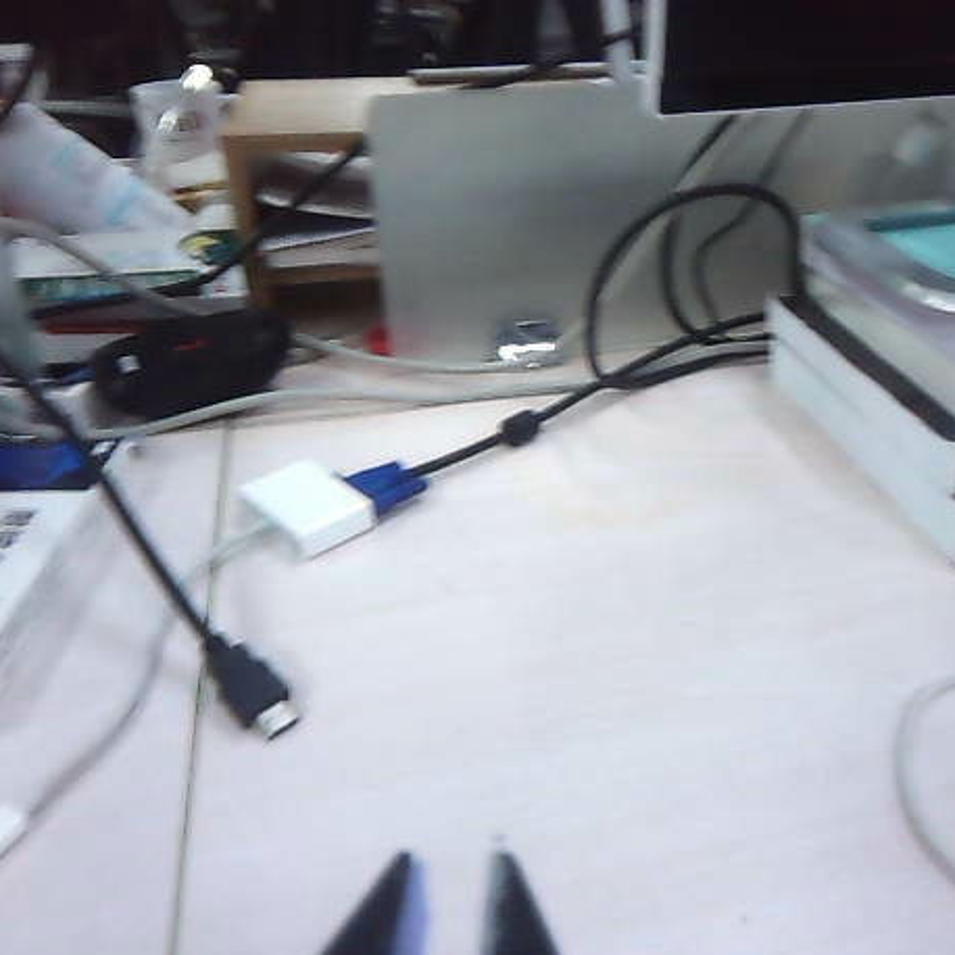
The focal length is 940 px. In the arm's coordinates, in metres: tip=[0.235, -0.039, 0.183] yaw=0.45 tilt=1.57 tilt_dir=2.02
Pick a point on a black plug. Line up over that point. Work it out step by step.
Black plug: at (257, 697)
Going straight down, the gripper lands: below the picture
Error right in the picture ~ -0.104 m
Error up in the picture ~ 0.198 m
Picture right, in the arm's axes = (cos(yaw), sin(yaw)) = (cos(0.45), sin(0.45)) = (0.900, 0.435)
Picture up, in the arm's axes = (-sin(yaw), cos(yaw)) = (-0.435, 0.900)
Move = error right * picture right + error up * picture up = -0.104 * (0.900, 0.435) + 0.198 * (-0.435, 0.900) = (-0.180, 0.133) m
New position = tip + move = (0.235, -0.039) + (-0.180, 0.133) = (0.055, 0.094) m
Distance to move = sqrt((-0.180)**2 + 0.133**2) = 0.224 m
Lined up already (within 0.02 m)? 0.224 >= 0.02, so no
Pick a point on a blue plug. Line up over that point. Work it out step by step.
Blue plug: at (386, 488)
Going straight down, the gripper lands: below the picture
Error right in the picture ~ -0.079 m
Error up in the picture ~ 0.338 m
Picture right, in the arm's axes = (cos(yaw), sin(yaw)) = (cos(0.45), sin(0.45)) = (0.900, 0.435)
Picture up, in the arm's axes = (-sin(yaw), cos(yaw)) = (-0.435, 0.900)
Move = error right * picture right + error up * picture up = -0.079 * (0.900, 0.435) + 0.338 * (-0.435, 0.900) = (-0.218, 0.270) m
New position = tip + move = (0.235, -0.039) + (-0.218, 0.270) = (0.017, 0.231) m
Distance to move = sqrt((-0.218)**2 + 0.270**2) = 0.347 m
Lined up already (within 0.02 m)? 0.347 >= 0.02, so no
